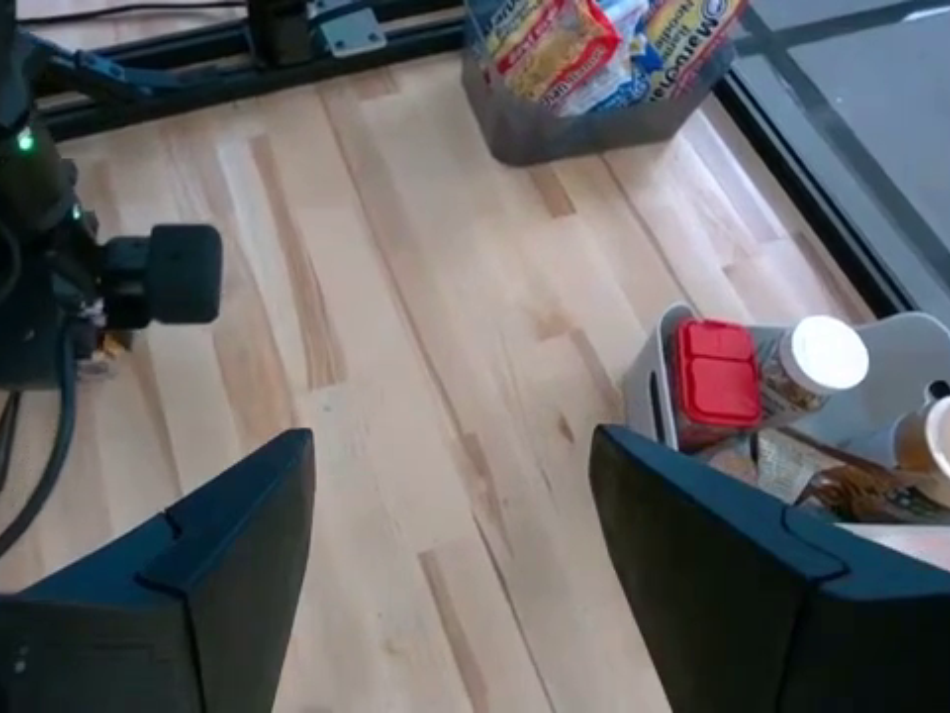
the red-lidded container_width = 51 millimetres
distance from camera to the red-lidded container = 386 millimetres
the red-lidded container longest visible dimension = 72 millimetres
